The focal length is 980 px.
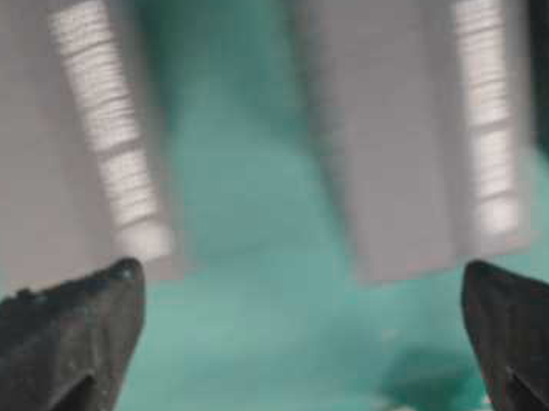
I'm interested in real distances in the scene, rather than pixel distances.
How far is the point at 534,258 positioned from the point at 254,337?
121 millimetres

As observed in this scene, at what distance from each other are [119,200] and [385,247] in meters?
0.078

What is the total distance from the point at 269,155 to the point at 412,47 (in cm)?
11.5

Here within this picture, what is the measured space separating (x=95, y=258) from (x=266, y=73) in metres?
0.109

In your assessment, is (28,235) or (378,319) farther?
(378,319)

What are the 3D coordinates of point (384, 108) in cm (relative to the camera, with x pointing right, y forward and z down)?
(3.0, 26.5, -2.6)

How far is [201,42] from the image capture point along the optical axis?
13.45 inches

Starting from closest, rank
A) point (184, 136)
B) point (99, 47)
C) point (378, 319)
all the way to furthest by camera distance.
1. point (99, 47)
2. point (184, 136)
3. point (378, 319)

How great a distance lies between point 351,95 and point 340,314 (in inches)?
6.22

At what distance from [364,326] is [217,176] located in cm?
9.4

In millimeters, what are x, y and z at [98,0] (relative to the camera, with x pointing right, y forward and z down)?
(-43, 242, -50)

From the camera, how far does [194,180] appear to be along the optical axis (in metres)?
0.365

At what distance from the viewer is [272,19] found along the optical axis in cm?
34.2

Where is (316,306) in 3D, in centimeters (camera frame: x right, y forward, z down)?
(1.7, 39.9, 4.1)

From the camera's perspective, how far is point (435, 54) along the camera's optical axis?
0.853ft

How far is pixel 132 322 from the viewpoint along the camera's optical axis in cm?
16.2

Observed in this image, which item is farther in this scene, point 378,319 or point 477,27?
point 378,319

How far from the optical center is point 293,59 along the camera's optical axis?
0.347 metres

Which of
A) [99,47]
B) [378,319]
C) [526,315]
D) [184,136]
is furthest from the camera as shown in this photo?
[378,319]

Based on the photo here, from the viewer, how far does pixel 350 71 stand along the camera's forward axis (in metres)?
0.260

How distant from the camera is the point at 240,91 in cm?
35.2

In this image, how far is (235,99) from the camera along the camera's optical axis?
0.353m
